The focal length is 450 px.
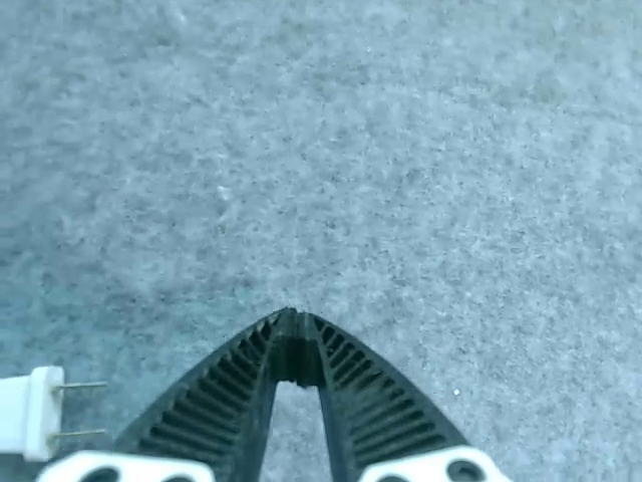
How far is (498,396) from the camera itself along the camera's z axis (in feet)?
0.526

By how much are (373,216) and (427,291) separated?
0.109 feet

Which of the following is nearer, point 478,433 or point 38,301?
point 38,301

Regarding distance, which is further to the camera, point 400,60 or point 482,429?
point 400,60

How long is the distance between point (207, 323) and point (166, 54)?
9.5 cm

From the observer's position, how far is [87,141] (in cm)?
14.6

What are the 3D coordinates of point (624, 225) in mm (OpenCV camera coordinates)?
(123, -7, 190)

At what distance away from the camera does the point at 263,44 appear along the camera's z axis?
170 millimetres

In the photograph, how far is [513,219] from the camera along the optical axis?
0.178 meters

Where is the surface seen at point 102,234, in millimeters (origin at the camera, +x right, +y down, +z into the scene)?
(-71, -2, 141)

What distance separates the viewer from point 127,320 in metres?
0.138

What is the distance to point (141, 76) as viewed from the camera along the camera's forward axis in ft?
0.510

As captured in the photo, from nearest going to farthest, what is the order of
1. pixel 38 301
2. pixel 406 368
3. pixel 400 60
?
pixel 38 301
pixel 406 368
pixel 400 60

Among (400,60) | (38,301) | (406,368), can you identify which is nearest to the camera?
(38,301)

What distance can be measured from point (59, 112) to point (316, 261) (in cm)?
9.6

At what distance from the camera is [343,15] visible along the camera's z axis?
18.1 cm

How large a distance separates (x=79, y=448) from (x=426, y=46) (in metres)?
0.187

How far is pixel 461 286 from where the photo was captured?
16.6cm

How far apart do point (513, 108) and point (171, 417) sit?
0.174m

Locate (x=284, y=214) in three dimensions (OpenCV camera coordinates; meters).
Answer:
(-0.016, -0.010, 0.156)

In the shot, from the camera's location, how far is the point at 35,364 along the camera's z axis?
130 mm

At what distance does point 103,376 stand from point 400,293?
9.8cm

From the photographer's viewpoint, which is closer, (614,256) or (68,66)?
(68,66)
